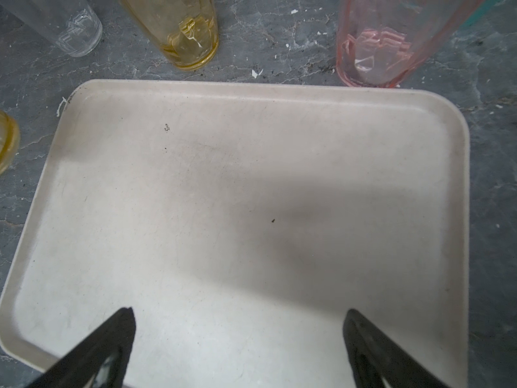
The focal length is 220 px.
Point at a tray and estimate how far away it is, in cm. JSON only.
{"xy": [240, 209], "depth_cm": 19.3}
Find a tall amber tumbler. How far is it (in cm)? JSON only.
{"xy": [179, 23], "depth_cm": 18.5}
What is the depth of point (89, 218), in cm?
22.4
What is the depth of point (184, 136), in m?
0.220
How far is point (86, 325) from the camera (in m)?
0.202
